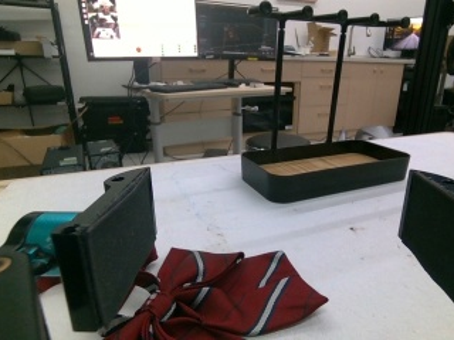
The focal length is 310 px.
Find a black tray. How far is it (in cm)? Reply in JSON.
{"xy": [321, 180], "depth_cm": 32.6}
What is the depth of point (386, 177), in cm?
36.8
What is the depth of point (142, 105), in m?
2.590
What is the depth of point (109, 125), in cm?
259.8
